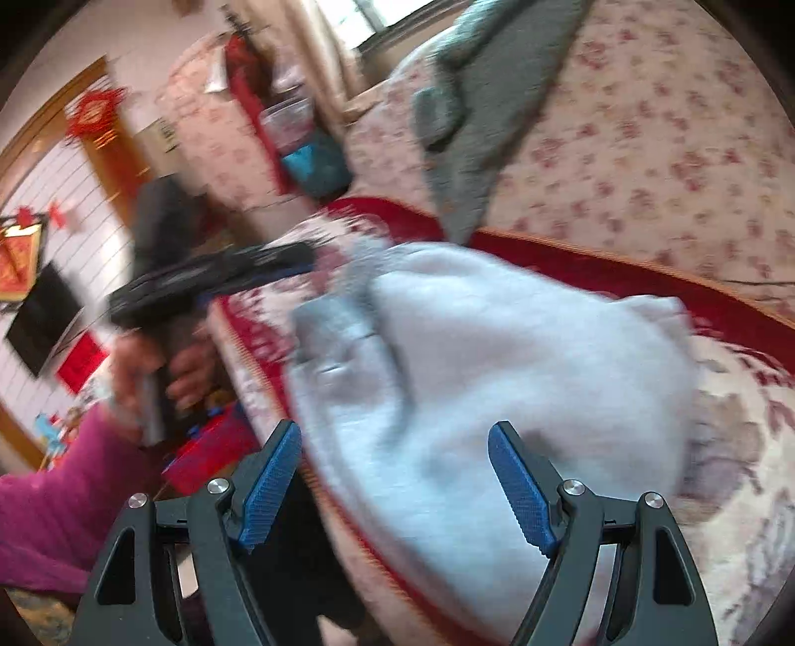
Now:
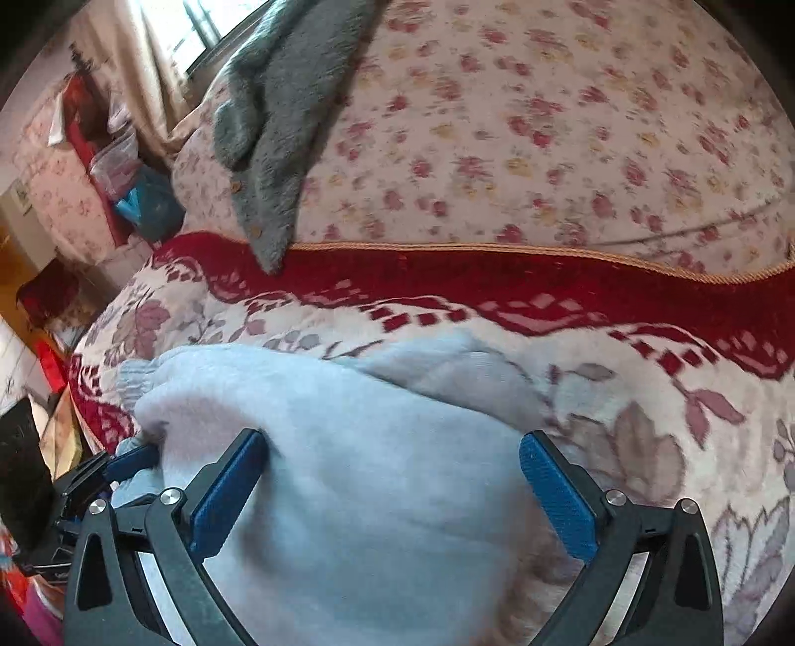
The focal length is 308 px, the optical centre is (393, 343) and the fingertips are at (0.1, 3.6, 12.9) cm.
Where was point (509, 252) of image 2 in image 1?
[662, 272]
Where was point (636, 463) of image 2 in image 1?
[735, 431]
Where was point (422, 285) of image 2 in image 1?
[596, 284]
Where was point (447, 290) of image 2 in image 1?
[616, 291]
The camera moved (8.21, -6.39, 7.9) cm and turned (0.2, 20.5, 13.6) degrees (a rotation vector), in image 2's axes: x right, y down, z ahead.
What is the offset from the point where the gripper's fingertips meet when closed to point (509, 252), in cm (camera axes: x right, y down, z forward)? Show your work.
Match in image 1: (662, 272)
Lens distortion: too large to triangulate
Estimated depth ≈ 31.7 cm
Right of the camera ≈ 13.1 cm
Down from the camera ≈ -10.2 cm
Offset = (right, down, depth) - fingertips = (13.1, -10.2, 31.7) - (0.1, 3.6, 12.9) = (13.0, -13.8, 18.8) cm
If I closed now, would that point be between the fingertips? no
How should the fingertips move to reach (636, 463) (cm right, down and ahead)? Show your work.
Match in image 1: (735, 431)
Lens distortion: too large to triangulate
Estimated depth ≈ 13.5 cm
Right of the camera ≈ 15.2 cm
Down from the camera ≈ 7.5 cm
Offset = (right, down, depth) - fingertips = (15.2, 7.5, 13.5) - (0.1, 3.6, 12.9) = (15.1, 3.9, 0.6) cm
If I closed now, would that point be between the fingertips? no
